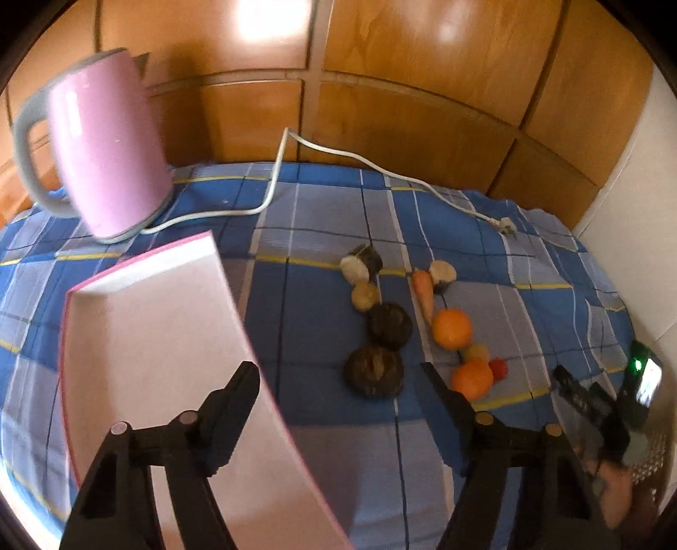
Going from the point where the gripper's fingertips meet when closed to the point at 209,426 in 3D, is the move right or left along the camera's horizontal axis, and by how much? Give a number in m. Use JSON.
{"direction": "left", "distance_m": 0.039}

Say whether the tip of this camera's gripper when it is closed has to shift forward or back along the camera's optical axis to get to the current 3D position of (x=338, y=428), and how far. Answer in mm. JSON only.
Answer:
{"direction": "forward", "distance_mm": 53}

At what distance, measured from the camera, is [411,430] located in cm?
18.9

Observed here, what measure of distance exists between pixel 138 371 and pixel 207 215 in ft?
0.66

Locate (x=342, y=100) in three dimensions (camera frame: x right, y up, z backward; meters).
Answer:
(0.008, 0.301, -0.320)

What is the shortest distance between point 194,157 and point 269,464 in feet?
1.54

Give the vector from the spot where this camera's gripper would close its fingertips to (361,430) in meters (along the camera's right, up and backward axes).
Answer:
(0.020, -0.072, -0.055)

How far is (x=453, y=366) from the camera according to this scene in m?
0.23

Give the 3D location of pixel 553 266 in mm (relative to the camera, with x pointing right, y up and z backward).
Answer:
(419, 55, -372)

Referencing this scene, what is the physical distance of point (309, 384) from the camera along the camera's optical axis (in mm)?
201

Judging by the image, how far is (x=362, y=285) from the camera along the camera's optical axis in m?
0.24

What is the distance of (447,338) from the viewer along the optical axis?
222mm

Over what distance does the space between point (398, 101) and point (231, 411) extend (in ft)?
1.45

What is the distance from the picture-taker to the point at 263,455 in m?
0.16

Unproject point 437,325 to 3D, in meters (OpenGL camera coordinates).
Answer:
(0.094, -0.029, -0.229)

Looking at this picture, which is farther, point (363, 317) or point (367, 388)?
point (363, 317)

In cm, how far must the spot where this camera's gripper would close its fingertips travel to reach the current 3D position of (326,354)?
9.0

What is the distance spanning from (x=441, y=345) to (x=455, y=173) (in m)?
0.37

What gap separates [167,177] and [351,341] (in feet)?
1.05

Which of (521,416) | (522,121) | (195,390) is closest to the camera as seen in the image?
(195,390)

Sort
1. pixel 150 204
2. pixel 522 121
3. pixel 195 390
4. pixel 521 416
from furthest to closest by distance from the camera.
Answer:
pixel 522 121, pixel 150 204, pixel 521 416, pixel 195 390

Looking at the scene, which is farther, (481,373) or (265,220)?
(265,220)

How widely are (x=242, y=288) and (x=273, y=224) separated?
0.315 feet

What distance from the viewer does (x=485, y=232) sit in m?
0.34

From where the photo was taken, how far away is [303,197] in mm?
336

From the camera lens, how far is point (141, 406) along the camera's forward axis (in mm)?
156

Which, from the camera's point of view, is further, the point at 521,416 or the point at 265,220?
the point at 265,220
